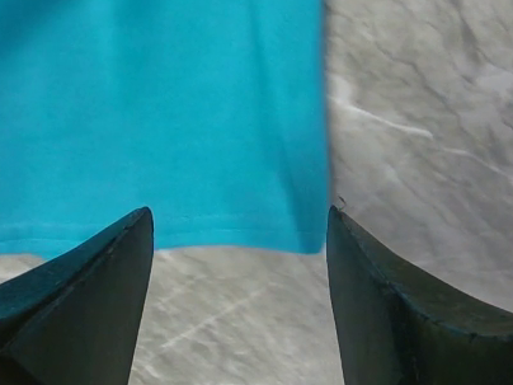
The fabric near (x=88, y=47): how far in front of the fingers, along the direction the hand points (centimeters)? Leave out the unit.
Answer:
7
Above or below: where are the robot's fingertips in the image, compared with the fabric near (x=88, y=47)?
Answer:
below
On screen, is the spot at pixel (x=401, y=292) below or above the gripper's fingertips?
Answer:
below
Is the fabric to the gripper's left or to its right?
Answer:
left
